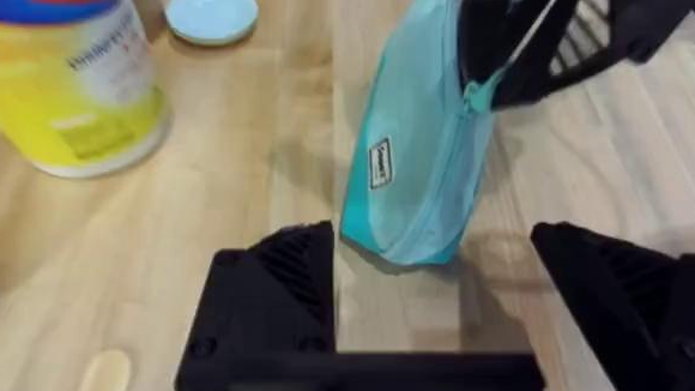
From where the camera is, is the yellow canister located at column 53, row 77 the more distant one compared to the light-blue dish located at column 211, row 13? nope
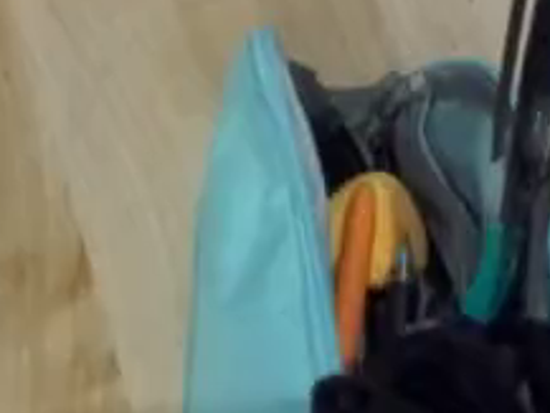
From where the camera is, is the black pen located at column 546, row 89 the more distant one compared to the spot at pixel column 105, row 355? nope
